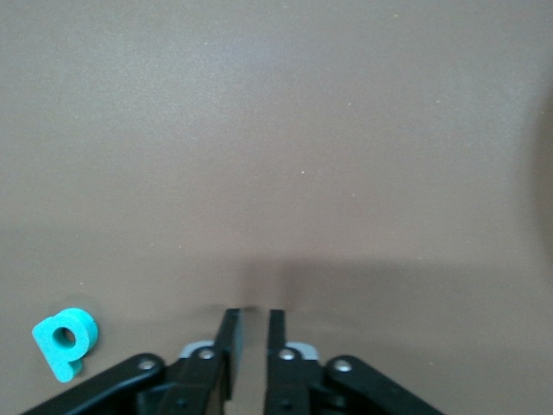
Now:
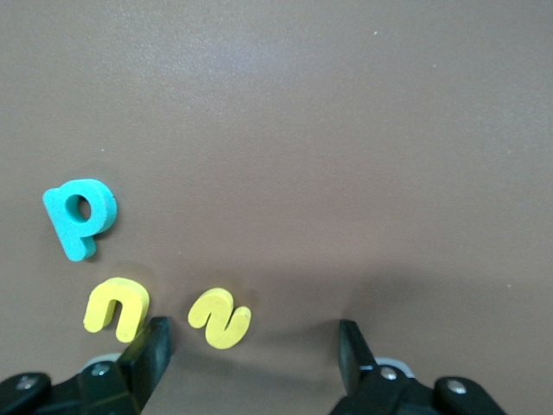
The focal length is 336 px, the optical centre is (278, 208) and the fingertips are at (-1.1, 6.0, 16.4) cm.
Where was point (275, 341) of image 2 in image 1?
out of view
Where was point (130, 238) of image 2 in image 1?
[112, 352]
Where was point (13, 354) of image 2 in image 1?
out of view
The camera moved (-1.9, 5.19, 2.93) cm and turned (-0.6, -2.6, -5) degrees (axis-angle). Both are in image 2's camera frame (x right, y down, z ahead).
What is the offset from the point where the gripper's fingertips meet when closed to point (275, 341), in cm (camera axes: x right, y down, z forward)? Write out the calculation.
Same point in image 1: out of view, so can't triangulate
Depth ≈ 14.7 cm
Right of the camera = (x - centre x) × depth / focal length = (275 - 278) × 14.7 / 336 = -0.1 cm
Down from the camera = (y - centre y) × depth / focal length = (341 - 208) × 14.7 / 336 = 5.8 cm
From the fingertips = (right, down, depth) - fingertips = (-0.1, 5.8, 14.7) - (-1.1, 6.0, 16.4) = (1.0, -0.2, -1.7) cm
Is that point where the fingertips would close? yes
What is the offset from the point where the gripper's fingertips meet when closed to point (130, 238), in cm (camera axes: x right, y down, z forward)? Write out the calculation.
Same point in image 1: (112, 352)
Lens distortion: small
With the camera's turn undone = (112, 352) rotated by (0.6, 2.6, 5) degrees = (120, 331)
Shift in y = 331 - 238 = 93 px
Pixels from centre = 331 - 208 = 123 px
Depth = (focal length × move down - pixels from centre × move ahead) / shift = (336 × 5.19 - 123 × 2.93) / 93 = (1743.84 - 360.39) / 93 = 1383.45 / 93 = 14.9 cm
Right of the camera = (x - centre x) × depth / focal length = (130 - 278) × 14.9 / 336 = -6.6 cm
Down from the camera = (y - centre y) × depth / focal length = (238 - 208) × 14.9 / 336 = 1.3 cm
From the fingertips = (right, down, depth) - fingertips = (-6.6, 1.3, 14.9) - (-1.1, 6.0, 16.4) = (-5.5, -4.7, -1.5) cm
Is that point where the fingertips would close? no
